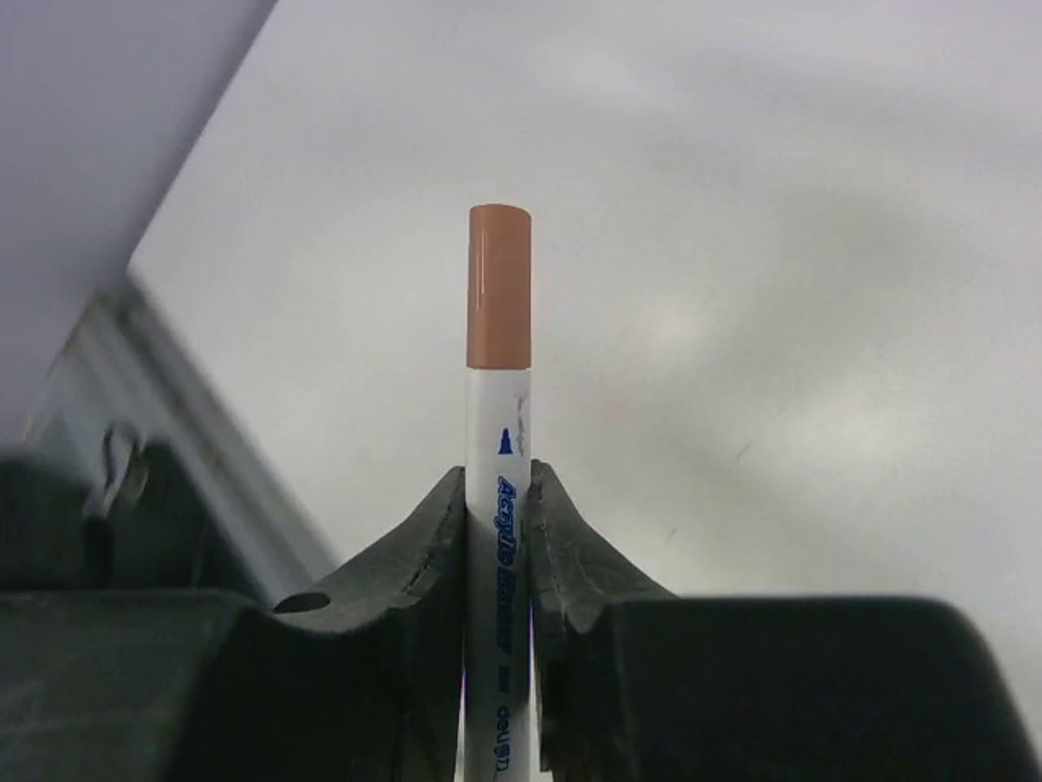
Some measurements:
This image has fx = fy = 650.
Estimate the brown cap's real width, not how big it looks in the image.
=> 0.011 m.
What would a ruler say the brown cap is, lengthwise?
=> 0.031 m.
What distance separates the brown cap from the camera?
=> 0.122 m.
